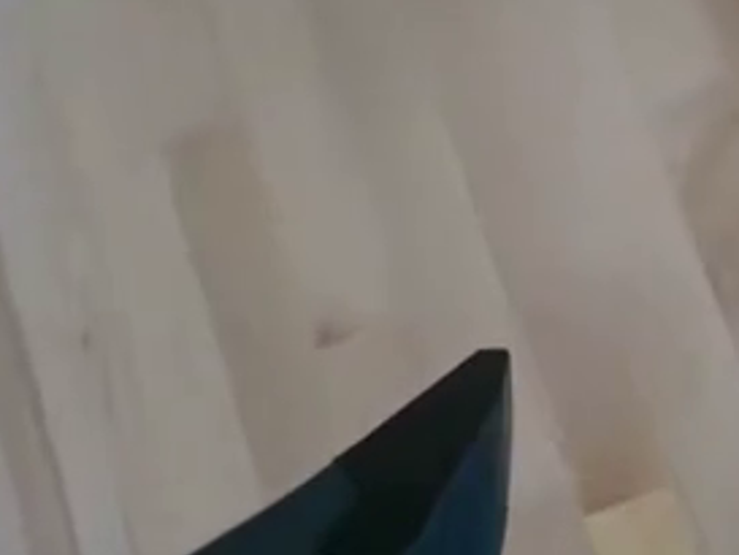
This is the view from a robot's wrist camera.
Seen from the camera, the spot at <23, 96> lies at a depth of 51 cm.
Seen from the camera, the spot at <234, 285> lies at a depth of 46 cm.
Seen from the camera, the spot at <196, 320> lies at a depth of 47 cm.
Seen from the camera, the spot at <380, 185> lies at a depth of 45 cm.
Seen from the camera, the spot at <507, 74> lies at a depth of 43 cm.
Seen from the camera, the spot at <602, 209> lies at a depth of 41 cm.
